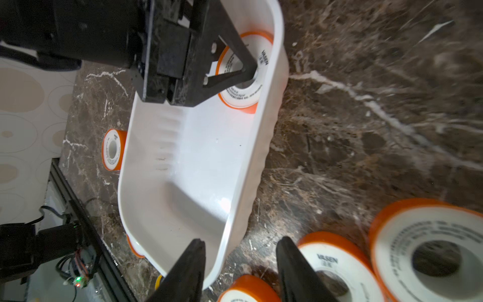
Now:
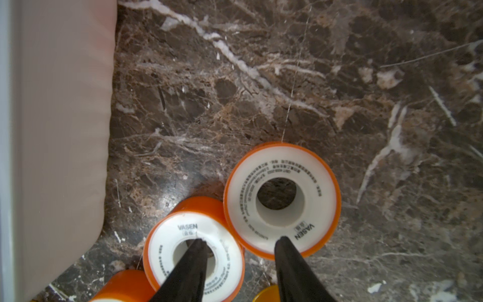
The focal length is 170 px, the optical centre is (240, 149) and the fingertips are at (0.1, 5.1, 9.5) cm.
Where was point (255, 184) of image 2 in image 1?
[412, 240]
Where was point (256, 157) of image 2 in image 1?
[415, 213]
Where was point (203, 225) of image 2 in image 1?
[344, 263]
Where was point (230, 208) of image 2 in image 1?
[378, 255]
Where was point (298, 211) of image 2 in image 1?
[471, 287]
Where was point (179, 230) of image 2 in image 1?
[318, 259]
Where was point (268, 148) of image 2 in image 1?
[433, 207]
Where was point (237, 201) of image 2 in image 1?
[387, 251]
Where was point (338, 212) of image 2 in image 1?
out of view
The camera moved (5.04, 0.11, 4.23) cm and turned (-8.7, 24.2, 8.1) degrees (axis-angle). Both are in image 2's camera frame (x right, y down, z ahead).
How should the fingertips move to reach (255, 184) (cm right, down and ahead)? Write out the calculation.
Same point in image 1: (412, 240)
Lens distortion: small
Corrected for the turn = (412, 240) rotated by (8.7, -24.2, -8.1) degrees = (307, 178)
Disparity in x = 307 − 255 = 52 px
Pixels from centre = 307 − 240 = 67 px
Depth = (focal length × move right − pixels from centre × move ahead) / disparity = (170 × 5.04 − 67 × 4.23) / 52 = (856.8 − 283.41) / 52 = 573.39 / 52 = 11.0 cm
Right of the camera ≈ 1.0 cm
Down from the camera ≈ 2.1 cm
Offset = (right, down, depth) − fingertips = (1.0, 2.1, 11.0) − (0.1, 5.1, 9.5) = (0.9, -3.0, 1.5) cm
If I closed now, would that point be between the fingertips? no
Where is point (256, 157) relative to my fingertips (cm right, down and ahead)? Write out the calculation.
Same point in image 1: (415, 213)
Lens distortion: small
Corrected for the turn = (415, 213) rotated by (8.7, -24.2, -8.1) degrees = (308, 159)
Disparity in x = 308 − 256 = 52 px
Pixels from centre = 308 − 240 = 68 px
Depth = (focal length × move right − pixels from centre × move ahead) / disparity = (170 × 5.04 − 68 × 4.23) / 52 = (856.8 − 287.64) / 52 = 569.16 / 52 = 10.9 cm
Right of the camera = (x − centre x) × depth / focal length = (256 − 240) × 10.9 / 170 = 1.0 cm
Down from the camera = (y − centre y) × depth / focal length = (157 − 149) × 10.9 / 170 = 0.5 cm
Offset = (right, down, depth) − fingertips = (1.0, 0.5, 10.9) − (0.1, 5.1, 9.5) = (0.9, -4.6, 1.4) cm
If I closed now, would that point be between the fingertips? no
